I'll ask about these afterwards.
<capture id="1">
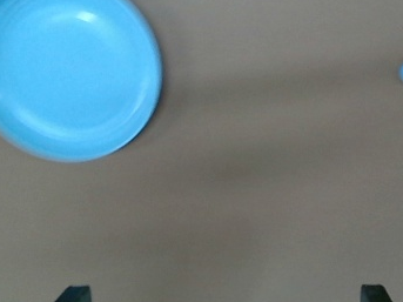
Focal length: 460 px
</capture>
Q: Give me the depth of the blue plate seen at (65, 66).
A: 50.5 cm
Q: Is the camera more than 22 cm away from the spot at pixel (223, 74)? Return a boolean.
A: true
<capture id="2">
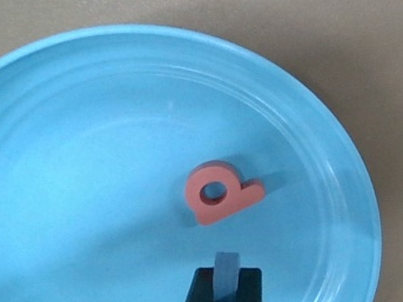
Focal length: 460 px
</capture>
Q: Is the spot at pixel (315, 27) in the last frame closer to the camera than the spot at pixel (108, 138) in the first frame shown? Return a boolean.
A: true
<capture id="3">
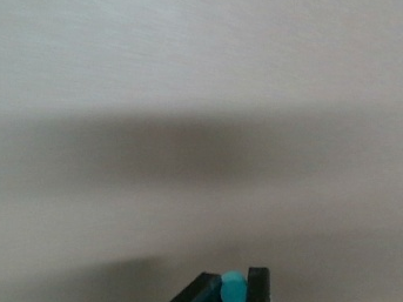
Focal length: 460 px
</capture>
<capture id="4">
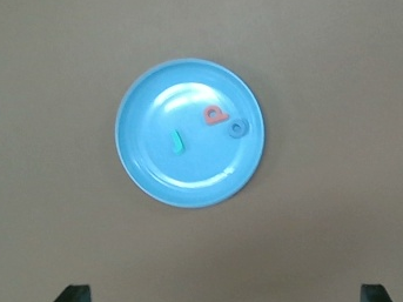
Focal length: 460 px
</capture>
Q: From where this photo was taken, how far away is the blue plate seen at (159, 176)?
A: 63.8 cm
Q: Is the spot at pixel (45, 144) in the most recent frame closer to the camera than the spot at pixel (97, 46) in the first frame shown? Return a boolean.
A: false
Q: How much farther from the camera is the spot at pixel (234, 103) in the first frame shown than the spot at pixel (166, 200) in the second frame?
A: 30.4 cm
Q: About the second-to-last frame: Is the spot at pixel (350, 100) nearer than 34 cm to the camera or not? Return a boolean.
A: true
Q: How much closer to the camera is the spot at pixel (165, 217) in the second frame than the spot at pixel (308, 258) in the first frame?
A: 36.5 cm
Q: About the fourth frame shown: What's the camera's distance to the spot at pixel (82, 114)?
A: 65.0 cm
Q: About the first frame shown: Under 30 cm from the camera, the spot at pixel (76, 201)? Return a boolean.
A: false
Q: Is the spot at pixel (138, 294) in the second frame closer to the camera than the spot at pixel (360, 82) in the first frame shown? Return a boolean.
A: true
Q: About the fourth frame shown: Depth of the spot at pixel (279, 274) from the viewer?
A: 64.8 cm
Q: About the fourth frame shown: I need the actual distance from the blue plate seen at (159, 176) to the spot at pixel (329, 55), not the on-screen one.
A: 28.8 cm
